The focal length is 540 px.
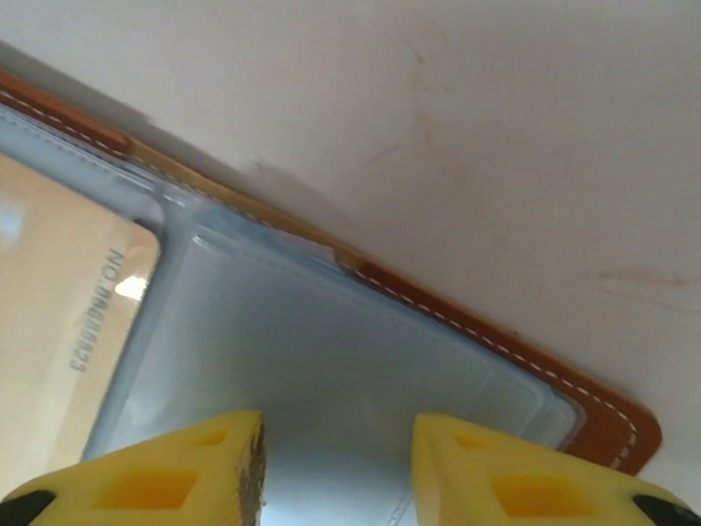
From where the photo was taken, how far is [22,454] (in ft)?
0.352

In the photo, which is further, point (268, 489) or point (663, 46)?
point (268, 489)

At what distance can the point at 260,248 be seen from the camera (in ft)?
0.299

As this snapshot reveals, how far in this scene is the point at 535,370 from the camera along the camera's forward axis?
0.093 meters

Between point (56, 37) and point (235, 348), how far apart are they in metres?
0.062

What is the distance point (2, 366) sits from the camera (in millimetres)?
102

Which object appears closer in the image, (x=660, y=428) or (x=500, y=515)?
(x=500, y=515)

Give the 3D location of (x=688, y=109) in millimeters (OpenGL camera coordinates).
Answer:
(50, 23, -79)

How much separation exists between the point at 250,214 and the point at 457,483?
0.052 meters

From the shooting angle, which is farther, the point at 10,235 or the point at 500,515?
the point at 10,235

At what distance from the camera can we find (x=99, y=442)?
104 millimetres

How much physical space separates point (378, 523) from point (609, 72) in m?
0.089

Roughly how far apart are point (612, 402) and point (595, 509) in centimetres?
3.4

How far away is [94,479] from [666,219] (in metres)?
0.090

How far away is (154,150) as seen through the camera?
9.0 centimetres

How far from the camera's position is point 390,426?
98 millimetres

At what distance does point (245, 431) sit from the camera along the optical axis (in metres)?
0.082

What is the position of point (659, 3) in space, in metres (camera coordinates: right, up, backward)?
(0.044, 0.037, -0.076)

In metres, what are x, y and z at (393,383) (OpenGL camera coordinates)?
(0.007, -0.021, -0.095)

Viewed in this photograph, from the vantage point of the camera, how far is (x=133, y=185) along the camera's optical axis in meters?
0.091

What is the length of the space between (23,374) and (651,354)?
0.115m
